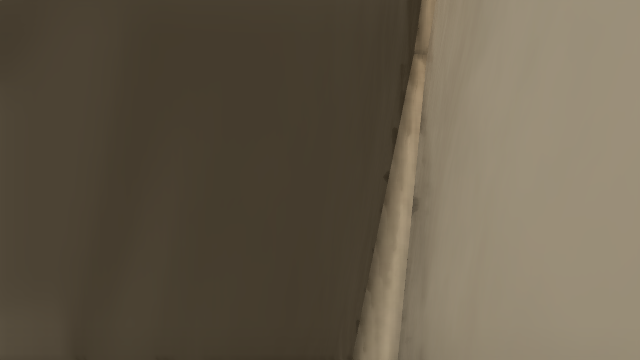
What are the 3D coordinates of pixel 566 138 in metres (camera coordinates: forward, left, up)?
(0.180, -0.110, 0.018)

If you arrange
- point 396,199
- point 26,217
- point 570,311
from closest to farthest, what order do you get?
point 26,217
point 570,311
point 396,199

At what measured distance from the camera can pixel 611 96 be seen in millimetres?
145

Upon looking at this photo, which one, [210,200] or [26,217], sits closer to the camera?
[26,217]

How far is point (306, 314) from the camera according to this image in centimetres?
34.5

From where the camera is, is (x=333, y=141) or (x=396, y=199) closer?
(x=333, y=141)

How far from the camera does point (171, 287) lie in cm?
12.0

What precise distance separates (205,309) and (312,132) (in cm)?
14.9

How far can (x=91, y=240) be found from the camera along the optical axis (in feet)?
0.279

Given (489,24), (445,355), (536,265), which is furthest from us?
(489,24)

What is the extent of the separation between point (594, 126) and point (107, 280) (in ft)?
0.561

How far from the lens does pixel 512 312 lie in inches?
8.54

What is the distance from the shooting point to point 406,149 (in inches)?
90.98

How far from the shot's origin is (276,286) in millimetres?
236

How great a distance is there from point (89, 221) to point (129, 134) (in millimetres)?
21

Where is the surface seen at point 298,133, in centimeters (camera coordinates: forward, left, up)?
(23.3, 1.2, 2.7)

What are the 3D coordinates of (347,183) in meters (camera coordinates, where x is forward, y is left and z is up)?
(0.483, -0.033, -0.004)

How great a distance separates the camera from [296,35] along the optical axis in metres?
0.202

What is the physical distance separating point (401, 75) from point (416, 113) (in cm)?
114.7

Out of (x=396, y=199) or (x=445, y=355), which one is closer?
(x=445, y=355)

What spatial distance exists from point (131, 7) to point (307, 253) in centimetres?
24.5

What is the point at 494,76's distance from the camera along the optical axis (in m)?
0.367

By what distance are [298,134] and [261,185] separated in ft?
0.193
